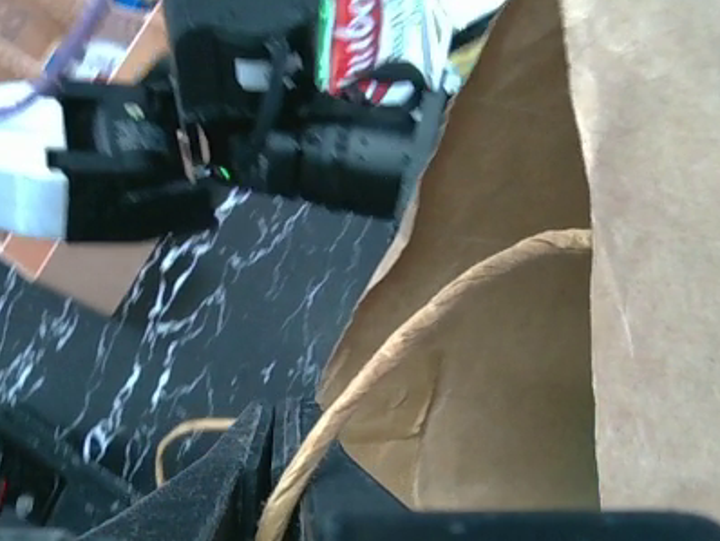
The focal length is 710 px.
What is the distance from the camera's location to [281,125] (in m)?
0.354

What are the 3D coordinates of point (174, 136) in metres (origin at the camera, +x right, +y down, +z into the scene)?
(-0.094, -0.067, 0.361)

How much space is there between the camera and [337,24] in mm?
620

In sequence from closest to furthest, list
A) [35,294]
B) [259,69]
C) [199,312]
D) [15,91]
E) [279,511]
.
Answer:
[279,511]
[259,69]
[15,91]
[199,312]
[35,294]

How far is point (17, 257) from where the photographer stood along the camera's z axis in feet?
1.908

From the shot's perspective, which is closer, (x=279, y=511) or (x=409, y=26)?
(x=279, y=511)

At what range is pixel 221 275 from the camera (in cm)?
59.0

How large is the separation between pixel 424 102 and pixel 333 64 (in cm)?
27.5

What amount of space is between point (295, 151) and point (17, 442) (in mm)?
421

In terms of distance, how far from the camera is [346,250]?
0.545m

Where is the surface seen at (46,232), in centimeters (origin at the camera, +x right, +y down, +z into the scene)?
(-15.8, -1.9, 35.1)

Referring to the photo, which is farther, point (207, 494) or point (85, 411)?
point (85, 411)

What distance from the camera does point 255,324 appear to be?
55.3 cm

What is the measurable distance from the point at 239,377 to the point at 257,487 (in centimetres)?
45.8

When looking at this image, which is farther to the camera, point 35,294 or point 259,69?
point 35,294

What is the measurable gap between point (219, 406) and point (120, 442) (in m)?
0.100

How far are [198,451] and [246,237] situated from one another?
179 mm

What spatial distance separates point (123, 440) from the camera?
564 mm

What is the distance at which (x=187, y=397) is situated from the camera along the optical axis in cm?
55.4

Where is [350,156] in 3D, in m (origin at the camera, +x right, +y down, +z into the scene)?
(-0.005, -0.056, 0.361)

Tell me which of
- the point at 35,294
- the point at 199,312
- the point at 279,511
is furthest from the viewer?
the point at 35,294

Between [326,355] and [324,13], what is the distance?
303 millimetres

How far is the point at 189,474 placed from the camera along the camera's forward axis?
9.5 cm
